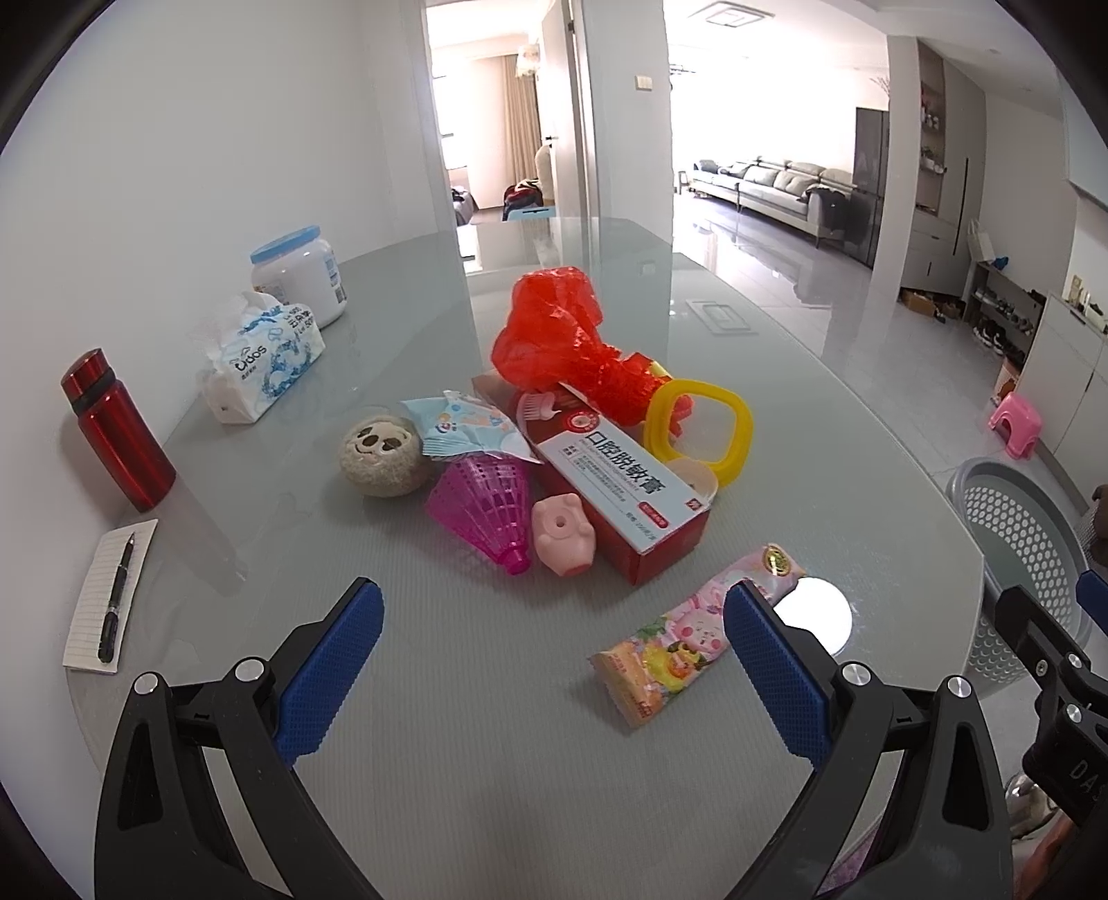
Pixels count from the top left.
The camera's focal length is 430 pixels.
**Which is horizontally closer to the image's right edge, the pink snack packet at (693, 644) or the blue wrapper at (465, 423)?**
the pink snack packet

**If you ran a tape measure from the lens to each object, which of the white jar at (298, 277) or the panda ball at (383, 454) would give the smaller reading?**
the panda ball

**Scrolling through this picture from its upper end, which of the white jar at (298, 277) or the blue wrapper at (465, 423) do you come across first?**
the white jar

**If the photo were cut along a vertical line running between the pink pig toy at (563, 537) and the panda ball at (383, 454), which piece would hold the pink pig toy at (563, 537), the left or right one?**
right

